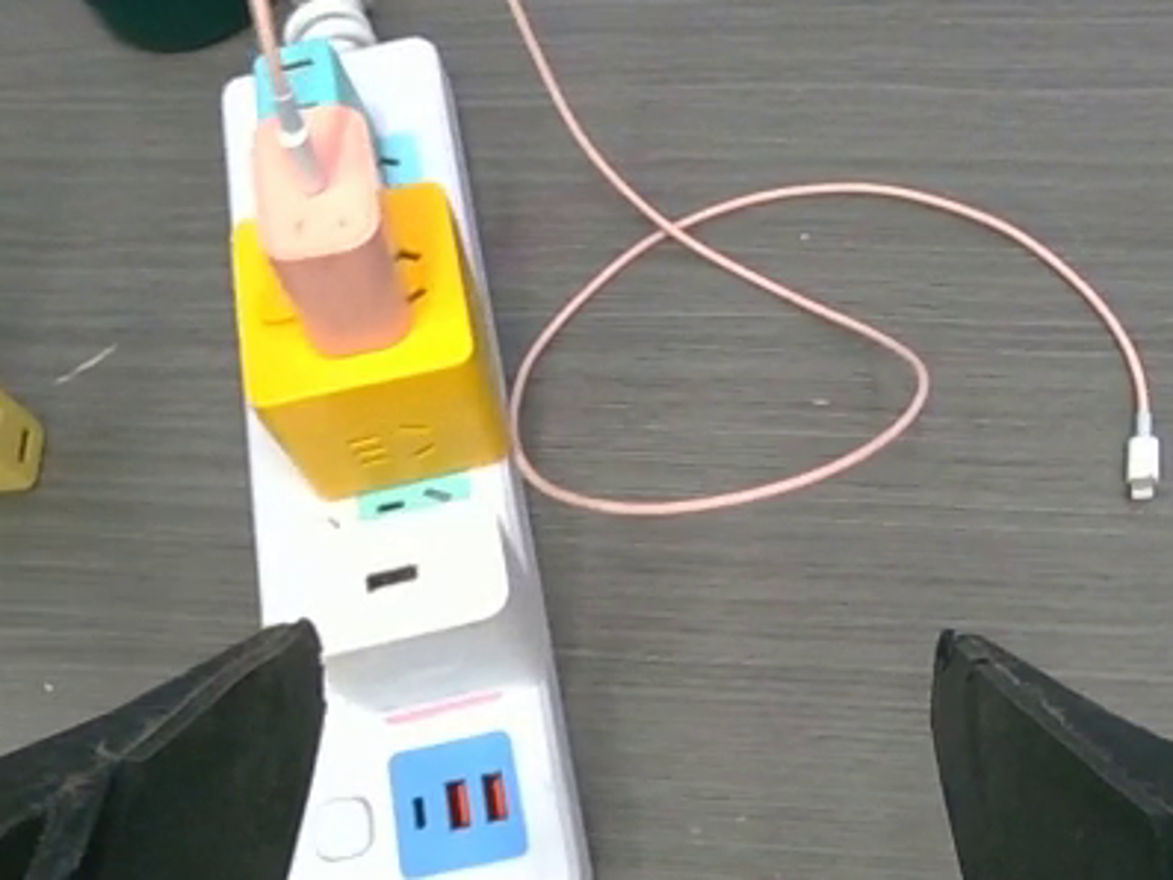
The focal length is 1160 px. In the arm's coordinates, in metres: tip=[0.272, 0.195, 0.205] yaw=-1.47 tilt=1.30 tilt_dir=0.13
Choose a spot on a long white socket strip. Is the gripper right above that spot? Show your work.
Long white socket strip: at (441, 665)
Spot straight below the gripper: (712, 869)
Offset right in the image ≈ -0.060 m
Offset up in the image ≈ 0.039 m
Image right, in the arm's axes = (cos(yaw), sin(yaw)) = (cos(-1.47), sin(-1.47)) = (0.101, -0.995)
Image up, in the arm's axes = (-sin(yaw), cos(yaw)) = (0.995, 0.101)
Move = offset right × image right + offset up × image up = -0.060 × (0.101, -0.995) + 0.039 × (0.995, 0.101) = (0.033, 0.064) m
Target = tip + move = (0.272, 0.195) + (0.033, 0.064) = (0.305, 0.259) m
Length of the move = √(0.033² + 0.064²) = 0.072 m
Lined up (within 0.02 m)? 0.072 ≥ 0.02, so no
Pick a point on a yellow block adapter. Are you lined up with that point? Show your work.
Yellow block adapter: at (403, 414)
Spot straight below the gripper: (712, 869)
Offset right in the image ≈ -0.074 m
Offset up in the image ≈ 0.106 m
Image right, in the arm's axes = (cos(yaw), sin(yaw)) = (cos(-1.47), sin(-1.47)) = (0.101, -0.995)
Image up, in the arm's axes = (-sin(yaw), cos(yaw)) = (0.995, 0.101)
Move = offset right × image right + offset up × image up = -0.074 × (0.101, -0.995) + 0.106 × (0.995, 0.101) = (0.098, 0.084) m
Target = tip + move = (0.272, 0.195) + (0.098, 0.084) = (0.370, 0.279) m
Length of the move = √(0.098² + 0.084²) = 0.129 m
Lined up (within 0.02 m)? 0.129 ≥ 0.02, so no
